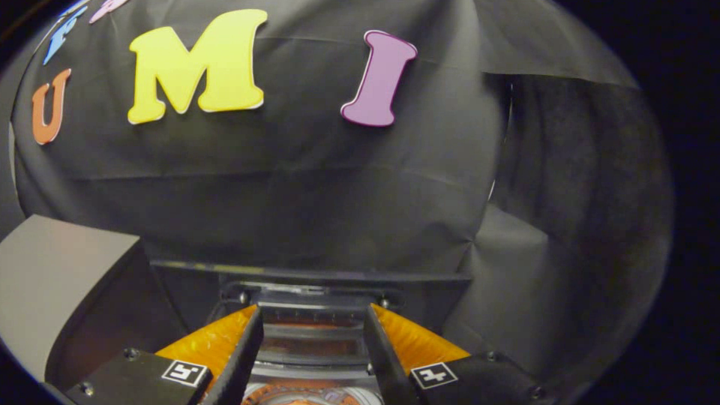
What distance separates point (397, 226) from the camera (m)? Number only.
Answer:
0.663
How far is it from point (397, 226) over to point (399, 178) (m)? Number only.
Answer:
0.153
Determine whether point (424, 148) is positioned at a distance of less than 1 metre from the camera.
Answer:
Yep
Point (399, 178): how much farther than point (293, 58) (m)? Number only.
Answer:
0.201
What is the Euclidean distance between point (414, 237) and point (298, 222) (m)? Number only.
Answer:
0.322
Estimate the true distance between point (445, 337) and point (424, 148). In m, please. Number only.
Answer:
0.667
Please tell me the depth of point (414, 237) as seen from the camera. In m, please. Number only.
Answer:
0.659
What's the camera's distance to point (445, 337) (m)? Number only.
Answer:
0.638
